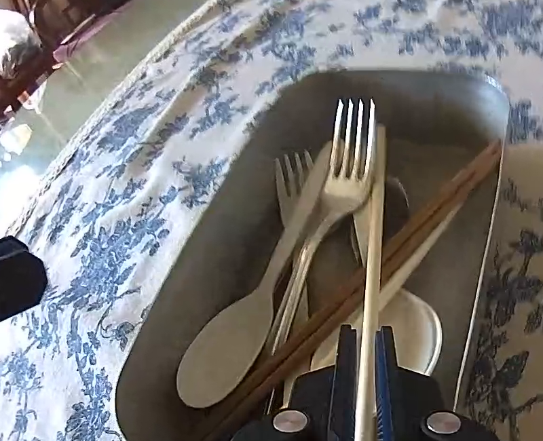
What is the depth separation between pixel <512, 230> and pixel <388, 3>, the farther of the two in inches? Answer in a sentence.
Depth difference is 7.9 inches.

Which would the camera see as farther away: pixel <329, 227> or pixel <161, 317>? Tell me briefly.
Pixel <329, 227>.

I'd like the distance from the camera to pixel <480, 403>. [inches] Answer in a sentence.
That's 5.5 inches.

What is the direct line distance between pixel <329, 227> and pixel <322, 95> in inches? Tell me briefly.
Best guess: 3.2 inches.

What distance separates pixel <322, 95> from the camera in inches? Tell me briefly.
Close to 9.2 inches.

